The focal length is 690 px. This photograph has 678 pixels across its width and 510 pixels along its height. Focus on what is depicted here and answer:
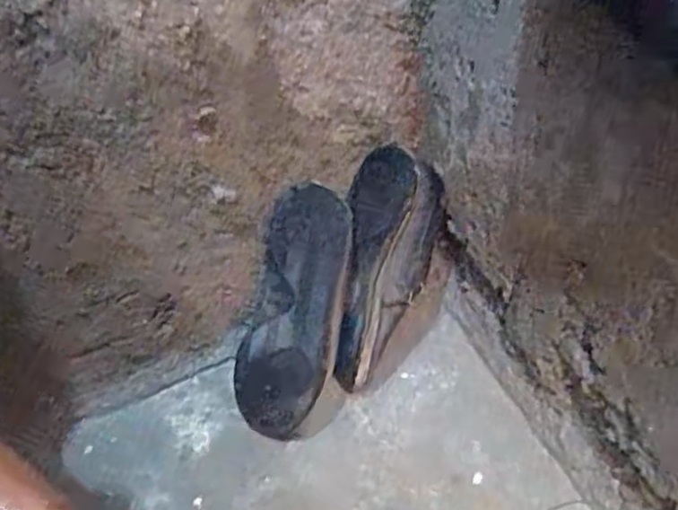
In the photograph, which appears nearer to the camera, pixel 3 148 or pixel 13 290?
pixel 3 148

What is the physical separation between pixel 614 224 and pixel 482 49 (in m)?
0.201

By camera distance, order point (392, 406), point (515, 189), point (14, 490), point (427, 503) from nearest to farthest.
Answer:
point (14, 490)
point (515, 189)
point (427, 503)
point (392, 406)

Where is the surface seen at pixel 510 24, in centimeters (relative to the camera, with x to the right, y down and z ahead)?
(14.0, -18.8, 56.7)

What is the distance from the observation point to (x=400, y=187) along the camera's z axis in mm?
716

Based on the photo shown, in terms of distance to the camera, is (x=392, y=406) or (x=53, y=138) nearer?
(x=53, y=138)

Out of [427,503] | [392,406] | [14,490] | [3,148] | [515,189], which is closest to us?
[14,490]

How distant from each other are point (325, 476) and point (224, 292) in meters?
0.242

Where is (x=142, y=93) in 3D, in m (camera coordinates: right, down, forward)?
(-0.177, -0.145, 0.623)

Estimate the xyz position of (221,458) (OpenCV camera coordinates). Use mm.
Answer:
(-135, 234, 797)

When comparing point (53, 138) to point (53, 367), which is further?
point (53, 367)

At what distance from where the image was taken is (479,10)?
24.10 inches

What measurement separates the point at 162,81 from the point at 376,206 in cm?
24.0

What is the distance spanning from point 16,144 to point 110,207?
0.359 ft

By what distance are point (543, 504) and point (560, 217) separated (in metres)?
0.314

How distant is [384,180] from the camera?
2.348 ft

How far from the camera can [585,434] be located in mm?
718

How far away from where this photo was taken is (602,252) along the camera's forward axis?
0.567 meters

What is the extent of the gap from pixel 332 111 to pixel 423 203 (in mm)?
138

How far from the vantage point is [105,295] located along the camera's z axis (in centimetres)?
74.8

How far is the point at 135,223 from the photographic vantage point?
70.5 cm

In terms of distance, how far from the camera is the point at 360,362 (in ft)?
2.580

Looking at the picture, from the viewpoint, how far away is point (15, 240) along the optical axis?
0.661 m
